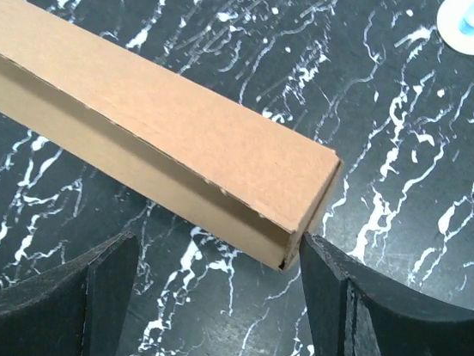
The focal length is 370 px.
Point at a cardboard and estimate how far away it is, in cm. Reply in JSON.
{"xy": [239, 174], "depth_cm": 15.2}
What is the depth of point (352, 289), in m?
0.087
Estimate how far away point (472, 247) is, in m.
0.325
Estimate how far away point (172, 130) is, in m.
0.161
